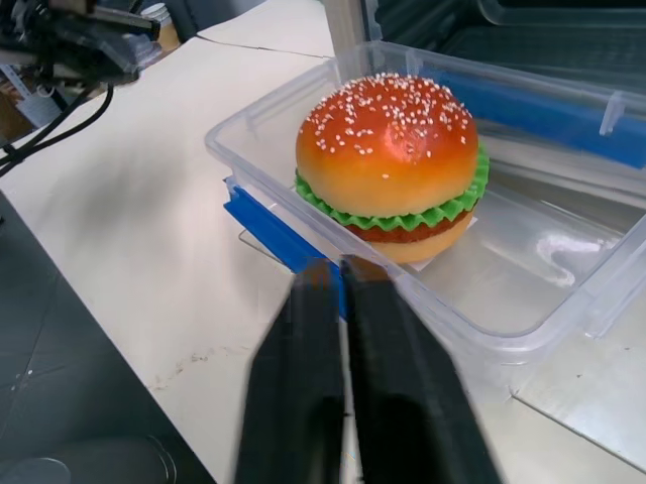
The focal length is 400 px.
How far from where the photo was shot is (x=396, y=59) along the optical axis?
266 mm

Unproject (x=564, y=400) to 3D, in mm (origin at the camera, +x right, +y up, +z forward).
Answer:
(111, -72, 176)

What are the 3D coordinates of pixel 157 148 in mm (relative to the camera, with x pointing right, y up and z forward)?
(-181, 104, 456)

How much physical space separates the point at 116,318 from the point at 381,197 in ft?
0.727

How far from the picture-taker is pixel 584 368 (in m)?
0.182

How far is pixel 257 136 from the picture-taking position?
25.1 centimetres

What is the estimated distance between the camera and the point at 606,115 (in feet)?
0.615

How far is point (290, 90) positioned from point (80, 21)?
127 mm

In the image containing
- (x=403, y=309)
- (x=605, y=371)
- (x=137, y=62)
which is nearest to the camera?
(x=403, y=309)

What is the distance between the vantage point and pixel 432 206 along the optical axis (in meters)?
0.191

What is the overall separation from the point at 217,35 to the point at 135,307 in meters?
0.576

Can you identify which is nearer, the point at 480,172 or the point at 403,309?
the point at 403,309

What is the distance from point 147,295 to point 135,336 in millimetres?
34

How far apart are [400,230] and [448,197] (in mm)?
28

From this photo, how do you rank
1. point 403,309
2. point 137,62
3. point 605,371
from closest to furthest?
point 403,309 < point 605,371 < point 137,62

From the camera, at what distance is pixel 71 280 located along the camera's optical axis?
0.336 metres

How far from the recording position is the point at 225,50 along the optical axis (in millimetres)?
625

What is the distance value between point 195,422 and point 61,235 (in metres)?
0.269

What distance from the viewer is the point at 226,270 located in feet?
0.961

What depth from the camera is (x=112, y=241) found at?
36.0 centimetres

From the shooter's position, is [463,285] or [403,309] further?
[463,285]

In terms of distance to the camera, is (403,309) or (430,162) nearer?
(403,309)

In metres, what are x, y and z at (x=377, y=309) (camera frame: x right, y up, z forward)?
(0.011, -0.013, 0.073)
